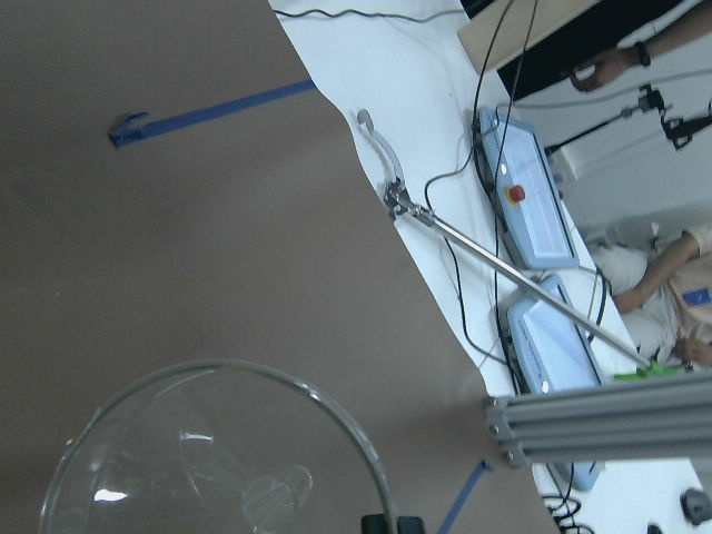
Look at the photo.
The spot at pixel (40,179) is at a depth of 31 cm.
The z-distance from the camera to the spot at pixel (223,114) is 41 cm.
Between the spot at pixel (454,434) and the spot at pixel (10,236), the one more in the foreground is the spot at pixel (10,236).
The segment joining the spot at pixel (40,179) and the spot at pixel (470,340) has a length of 57 cm.
